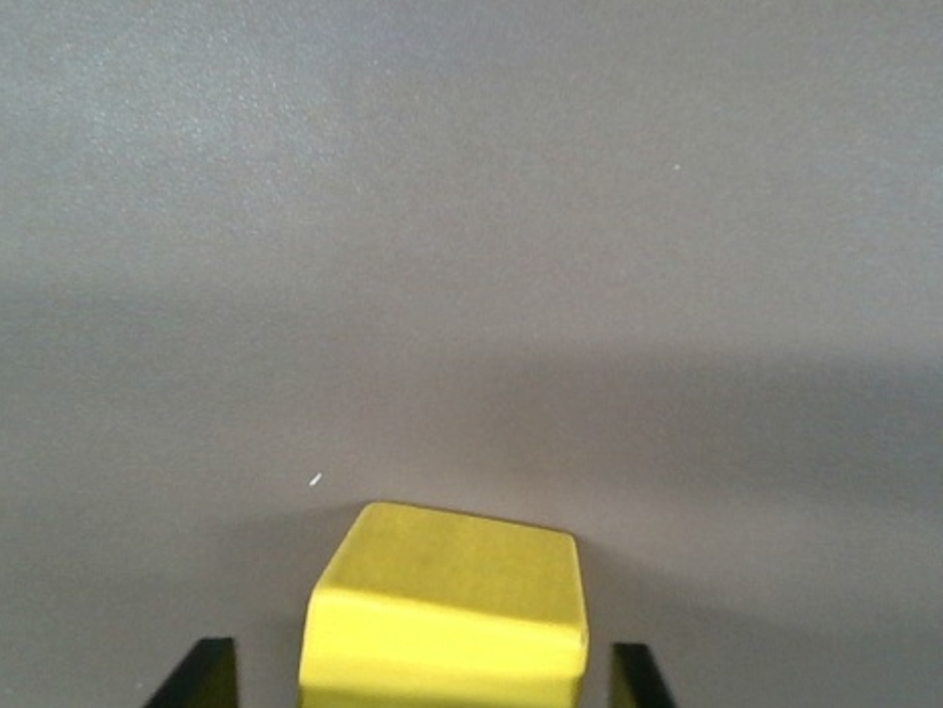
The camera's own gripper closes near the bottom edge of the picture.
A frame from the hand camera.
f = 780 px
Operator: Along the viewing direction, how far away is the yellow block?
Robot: 5.3 inches
